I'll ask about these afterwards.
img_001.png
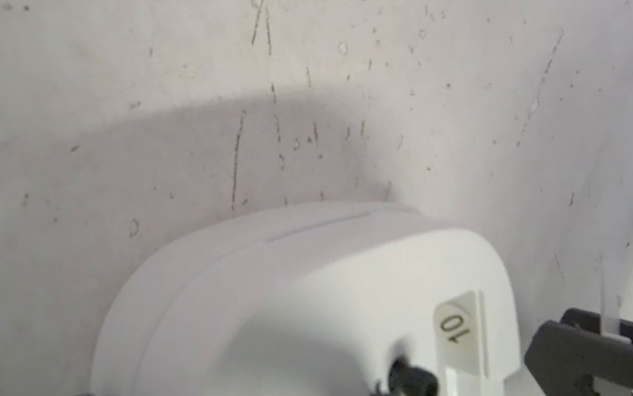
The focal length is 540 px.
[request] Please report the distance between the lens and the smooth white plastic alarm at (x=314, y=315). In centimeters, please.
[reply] approximately 9.3 cm
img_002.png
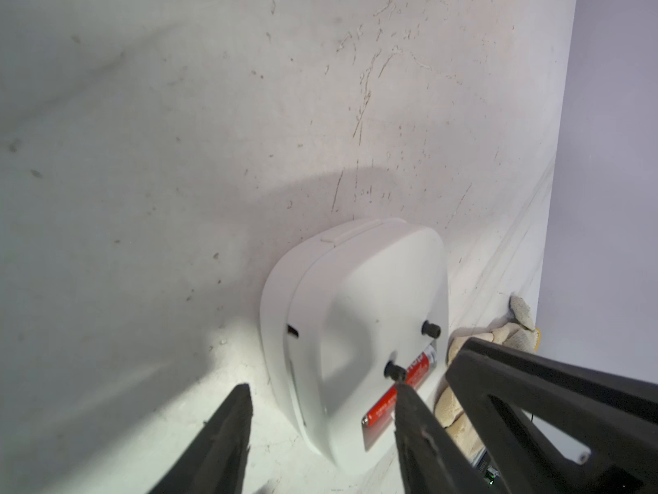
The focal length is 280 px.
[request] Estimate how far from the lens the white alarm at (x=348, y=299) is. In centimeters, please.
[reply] approximately 9.3 cm
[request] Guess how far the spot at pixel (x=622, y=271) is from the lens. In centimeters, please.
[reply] approximately 46.8 cm
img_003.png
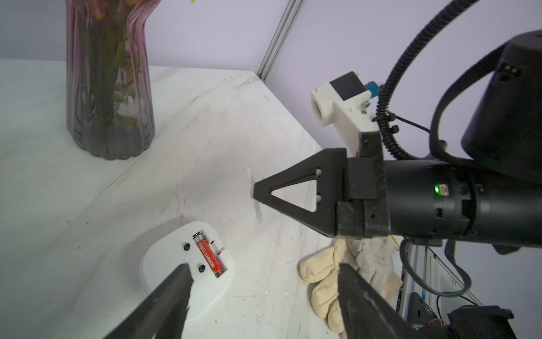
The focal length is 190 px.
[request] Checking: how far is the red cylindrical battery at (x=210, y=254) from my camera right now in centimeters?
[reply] approximately 23.7 cm
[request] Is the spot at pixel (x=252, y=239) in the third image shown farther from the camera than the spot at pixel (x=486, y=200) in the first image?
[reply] yes
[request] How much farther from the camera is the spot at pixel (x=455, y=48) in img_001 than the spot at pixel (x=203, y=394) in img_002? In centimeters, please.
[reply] 7.4 cm
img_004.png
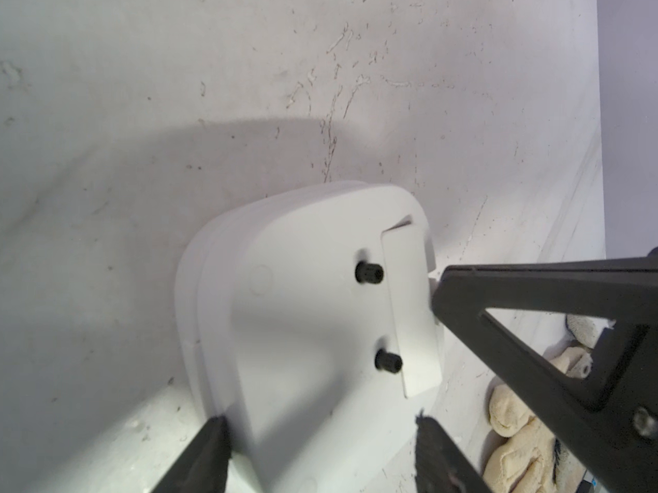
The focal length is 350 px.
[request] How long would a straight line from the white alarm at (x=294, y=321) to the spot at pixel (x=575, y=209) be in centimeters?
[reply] approximately 41.4 cm
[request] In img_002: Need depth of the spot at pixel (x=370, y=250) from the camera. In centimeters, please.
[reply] approximately 10.2 cm
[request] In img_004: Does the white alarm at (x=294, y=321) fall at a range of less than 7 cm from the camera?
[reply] no
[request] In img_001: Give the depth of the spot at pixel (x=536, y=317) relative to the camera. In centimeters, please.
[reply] approximately 22.2 cm
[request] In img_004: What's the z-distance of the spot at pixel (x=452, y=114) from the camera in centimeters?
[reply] approximately 21.4 cm
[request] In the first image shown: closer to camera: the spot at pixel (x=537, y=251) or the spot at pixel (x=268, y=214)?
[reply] the spot at pixel (x=268, y=214)
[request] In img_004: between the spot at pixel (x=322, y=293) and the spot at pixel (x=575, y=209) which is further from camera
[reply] the spot at pixel (x=575, y=209)
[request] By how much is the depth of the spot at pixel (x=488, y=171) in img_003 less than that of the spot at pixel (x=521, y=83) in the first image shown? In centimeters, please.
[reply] 7.8 cm
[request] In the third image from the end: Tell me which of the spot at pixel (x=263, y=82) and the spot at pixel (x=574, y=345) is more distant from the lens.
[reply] the spot at pixel (x=574, y=345)
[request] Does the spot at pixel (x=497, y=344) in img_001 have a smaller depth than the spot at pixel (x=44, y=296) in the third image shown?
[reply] yes
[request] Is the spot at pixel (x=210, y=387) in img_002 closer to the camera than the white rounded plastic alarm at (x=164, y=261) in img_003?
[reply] yes
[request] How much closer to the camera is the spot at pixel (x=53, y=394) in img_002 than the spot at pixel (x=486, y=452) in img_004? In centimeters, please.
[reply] 17.9 cm
